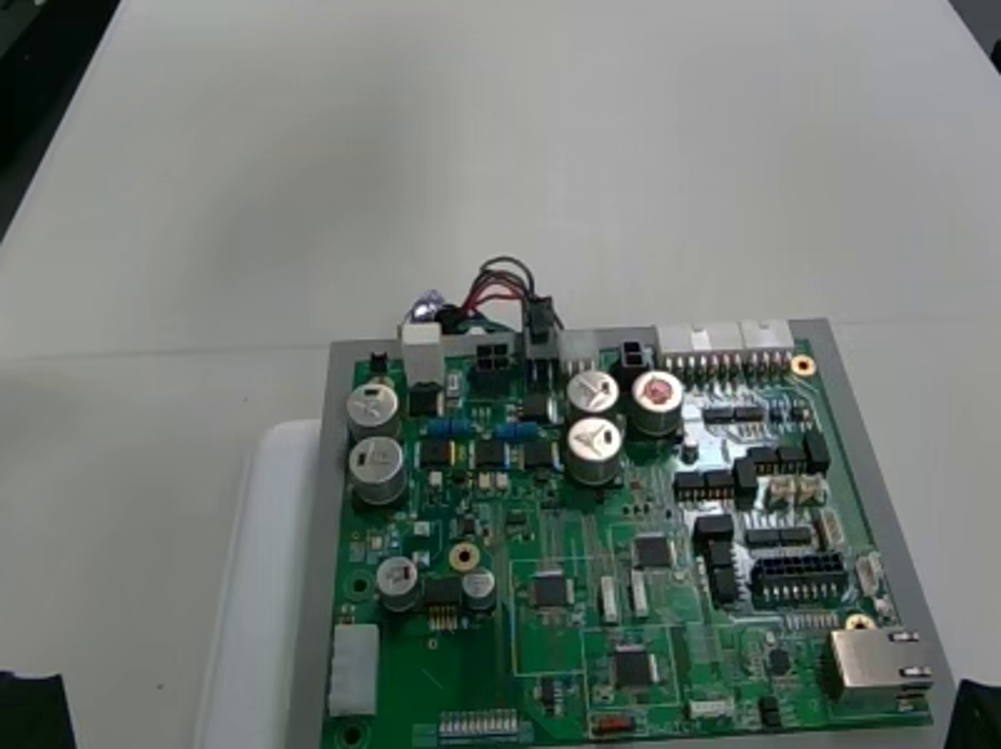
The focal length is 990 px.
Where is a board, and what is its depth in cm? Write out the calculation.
Location: (745, 560)
Opposite edges: (337, 553), (868, 524)
Span in pixels = sqrt((868 - 337)^2 + (553 - 524)^2) = 532 px
Physical span: about 17.2 cm
Depth = focal length * physical span / span in pixels = 990 * 17.2 / 532 = 32.0 cm
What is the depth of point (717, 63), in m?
0.775
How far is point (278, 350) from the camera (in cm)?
56.0
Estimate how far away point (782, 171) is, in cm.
67.5
